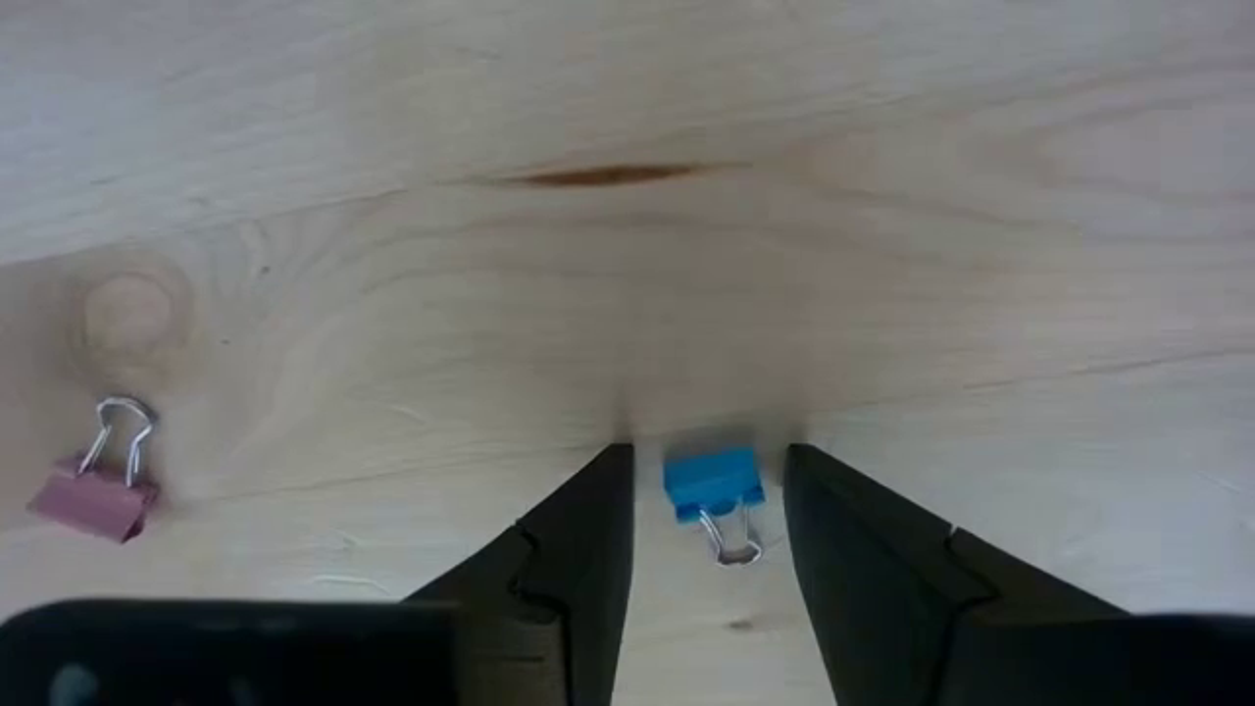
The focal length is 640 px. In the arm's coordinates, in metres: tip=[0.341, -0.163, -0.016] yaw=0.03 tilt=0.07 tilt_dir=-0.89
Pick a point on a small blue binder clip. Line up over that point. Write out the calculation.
Small blue binder clip: at (710, 481)
Where the gripper would land: (692, 470)
Gap right in the image ≈ 0.003 m
Gap up in the image ≈ 0.001 m
Image right, in the arm's axes = (cos(yaw), sin(yaw)) = (cos(0.03), sin(0.03)) = (1.000, 0.030)
Image up, in the arm's axes = (-sin(yaw), cos(yaw)) = (-0.030, 1.000)
Move = gap right × image right + gap up × image up = 0.003 × (1.000, 0.030) + 0.001 × (-0.030, 1.000) = (0.003, 0.001) m
Goal = tip + move = (0.341, -0.163) + (0.003, 0.001) = (0.344, -0.162) m
Distance to move = √(0.003² + 0.001²) = 0.003 m
Lined up before moving (within 0.02 m)? 0.003 < 0.02, so yes
